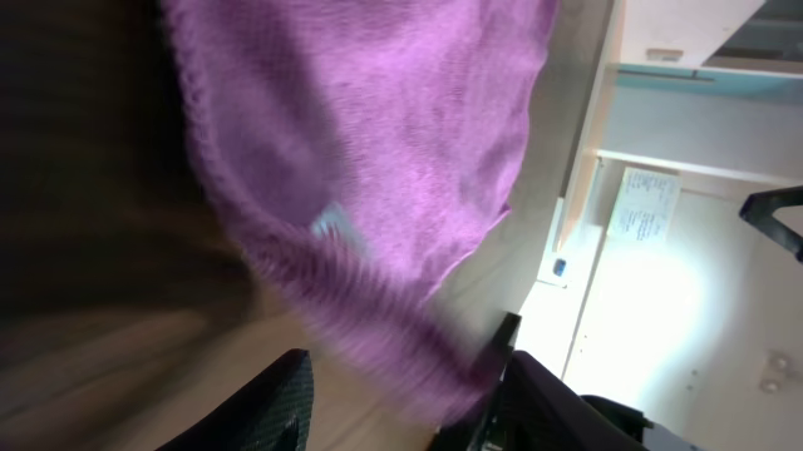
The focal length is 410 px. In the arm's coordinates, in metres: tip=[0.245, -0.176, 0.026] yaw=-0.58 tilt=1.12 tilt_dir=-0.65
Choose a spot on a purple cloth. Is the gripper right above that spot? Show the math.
Purple cloth: at (358, 95)
Where the gripper would land: (266, 315)
Error right in the picture ≈ 0.046 m
Error up in the picture ≈ 0.050 m
Picture right, in the arm's axes = (cos(yaw), sin(yaw)) = (cos(-0.58), sin(-0.58)) = (0.836, -0.548)
Picture up, in the arm's axes = (-sin(yaw), cos(yaw)) = (0.548, 0.836)
Move = error right * picture right + error up * picture up = 0.046 * (0.836, -0.548) + 0.050 * (0.548, 0.836) = (0.066, 0.017) m
Target = tip + move = (0.245, -0.176) + (0.066, 0.017) = (0.311, -0.159) m
Length of the move = sqrt(0.066^2 + 0.017^2) = 0.068 m
Lined up (within 0.02 m)? 0.068 >= 0.02, so no
